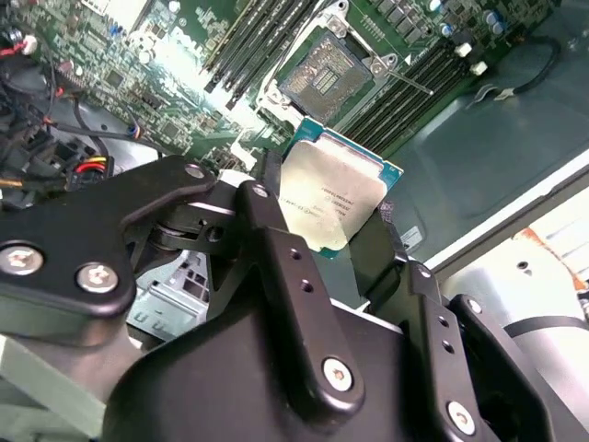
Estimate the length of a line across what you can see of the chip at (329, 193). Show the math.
Physical span ≈ 4.2 cm
Opposite edges: (281, 165), (369, 216)
Span in pixels = √((369 − 281)² + (216 − 165)²) = 102 px
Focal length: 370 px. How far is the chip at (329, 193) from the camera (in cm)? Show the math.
Depth = focal length × physical span ÷ span in pixels = 370 × 4.2 ÷ 102 = 15.2 cm
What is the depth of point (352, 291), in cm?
26.0
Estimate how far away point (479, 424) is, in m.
0.067
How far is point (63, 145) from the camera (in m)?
0.277
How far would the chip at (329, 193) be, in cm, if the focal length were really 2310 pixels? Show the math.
Depth = focal length × physical span ÷ span in pixels = 2310 × 4.2 ÷ 102 = 95.1 cm
